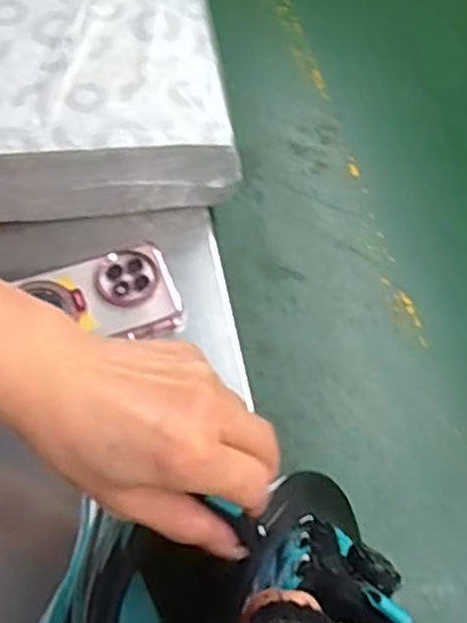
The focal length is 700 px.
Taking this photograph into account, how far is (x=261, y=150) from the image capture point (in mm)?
688

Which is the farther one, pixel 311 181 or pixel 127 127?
pixel 311 181

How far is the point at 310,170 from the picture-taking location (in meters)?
0.687

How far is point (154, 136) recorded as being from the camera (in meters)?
0.549

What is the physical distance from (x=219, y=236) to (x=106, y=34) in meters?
0.211

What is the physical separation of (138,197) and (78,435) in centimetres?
34.2

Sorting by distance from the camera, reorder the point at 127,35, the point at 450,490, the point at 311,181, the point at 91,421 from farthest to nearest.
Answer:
the point at 311,181
the point at 127,35
the point at 450,490
the point at 91,421

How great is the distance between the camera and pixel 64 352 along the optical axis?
0.962 ft

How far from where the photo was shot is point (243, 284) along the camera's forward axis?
617 mm

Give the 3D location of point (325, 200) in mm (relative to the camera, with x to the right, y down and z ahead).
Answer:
(89, -108, 672)

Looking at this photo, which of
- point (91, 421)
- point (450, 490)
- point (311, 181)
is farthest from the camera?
point (311, 181)

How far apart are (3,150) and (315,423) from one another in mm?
326

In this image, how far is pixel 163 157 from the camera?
561 mm

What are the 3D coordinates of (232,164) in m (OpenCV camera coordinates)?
(-0.001, -0.125, 0.580)

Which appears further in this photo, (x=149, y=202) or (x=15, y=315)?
(x=149, y=202)

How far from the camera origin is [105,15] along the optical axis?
617mm

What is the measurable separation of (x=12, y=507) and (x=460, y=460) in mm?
464

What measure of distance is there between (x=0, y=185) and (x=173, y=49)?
0.196 metres

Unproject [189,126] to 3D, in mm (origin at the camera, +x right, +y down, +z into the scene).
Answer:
(-36, -153, 563)

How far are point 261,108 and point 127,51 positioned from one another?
0.164 metres

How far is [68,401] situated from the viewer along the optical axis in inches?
11.30

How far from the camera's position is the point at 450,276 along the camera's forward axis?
655 mm
